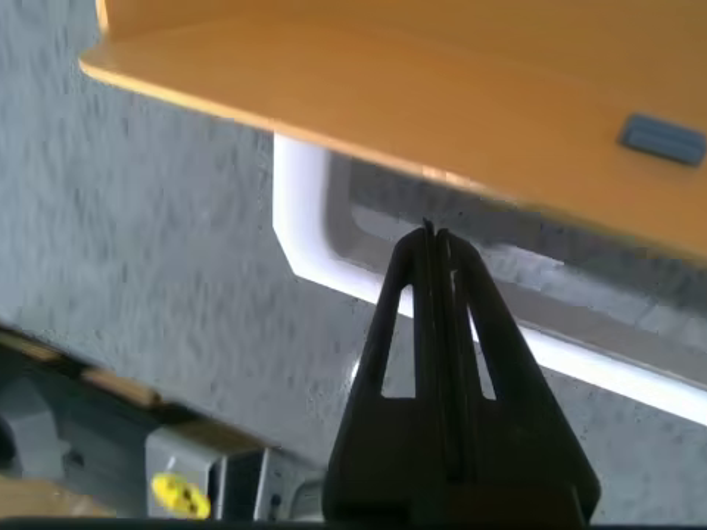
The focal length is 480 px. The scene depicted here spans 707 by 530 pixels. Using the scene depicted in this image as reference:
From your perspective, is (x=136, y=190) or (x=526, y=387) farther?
(x=136, y=190)

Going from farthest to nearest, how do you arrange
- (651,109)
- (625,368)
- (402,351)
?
1. (402,351)
2. (625,368)
3. (651,109)

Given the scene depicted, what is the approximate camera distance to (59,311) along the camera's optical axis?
258 mm

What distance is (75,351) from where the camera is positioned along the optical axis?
0.275m

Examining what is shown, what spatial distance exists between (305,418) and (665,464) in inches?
5.97

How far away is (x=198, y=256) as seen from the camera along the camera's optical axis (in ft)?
0.649

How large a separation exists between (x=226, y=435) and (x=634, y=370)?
293 mm

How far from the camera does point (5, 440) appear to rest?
0.385m

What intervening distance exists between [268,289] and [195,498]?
0.815 feet

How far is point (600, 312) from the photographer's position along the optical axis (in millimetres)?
143

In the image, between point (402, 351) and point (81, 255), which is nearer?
point (402, 351)

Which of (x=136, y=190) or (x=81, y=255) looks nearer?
(x=136, y=190)

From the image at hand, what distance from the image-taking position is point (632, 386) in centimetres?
13.1

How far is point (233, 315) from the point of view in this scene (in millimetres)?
209

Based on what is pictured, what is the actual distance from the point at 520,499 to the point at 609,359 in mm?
91

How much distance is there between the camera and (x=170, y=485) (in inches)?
14.24

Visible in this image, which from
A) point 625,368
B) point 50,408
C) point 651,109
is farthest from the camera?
point 50,408

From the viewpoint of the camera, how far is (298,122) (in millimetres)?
77

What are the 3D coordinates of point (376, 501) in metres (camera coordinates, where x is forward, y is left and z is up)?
(0.065, -0.003, -0.032)

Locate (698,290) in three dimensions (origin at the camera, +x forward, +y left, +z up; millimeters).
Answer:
(127, -99, -7)

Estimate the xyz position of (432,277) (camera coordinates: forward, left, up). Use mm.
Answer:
(102, -17, -3)

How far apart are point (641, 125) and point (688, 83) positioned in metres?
0.030

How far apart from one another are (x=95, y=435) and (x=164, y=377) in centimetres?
16.8
